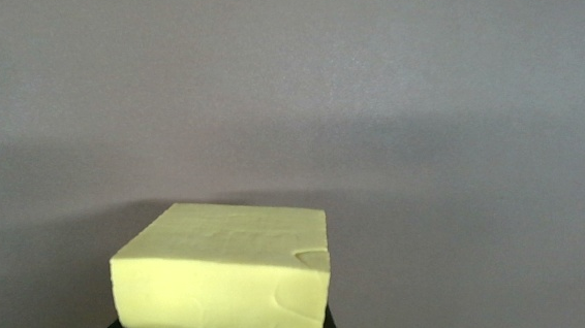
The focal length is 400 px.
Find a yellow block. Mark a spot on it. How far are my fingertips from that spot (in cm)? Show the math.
Where the fingertips would meet: at (232, 321), depth ≈ 16.4 cm
Yellow block: at (220, 285), depth ≈ 11.0 cm
Ahead = object depth - fingertip depth = 11.0 - 16.4 = -5.4 cm
Right of the fingertips ≈ 0.0 cm
Down from the fingertips ≈ -3.1 cm
Total distance = sqrt(ahead^2 + right^2 + down^2) = sqrt((-5.4)^2 + 0.0^2 + (-3.1)^2) = 6.2 cm
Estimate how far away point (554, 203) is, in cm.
27.2
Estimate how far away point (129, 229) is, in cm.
21.0
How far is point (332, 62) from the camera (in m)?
0.22
